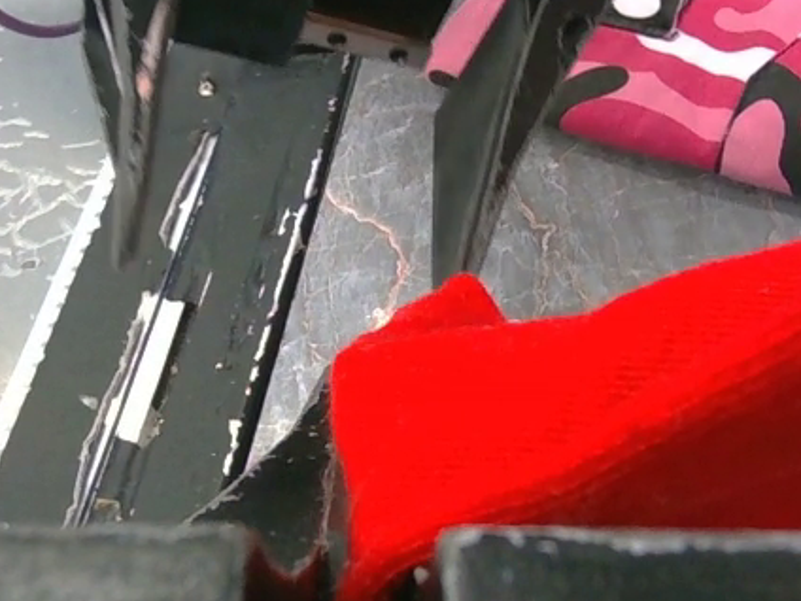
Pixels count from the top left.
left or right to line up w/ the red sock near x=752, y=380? Right.
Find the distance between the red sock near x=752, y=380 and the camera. 2.7 in.
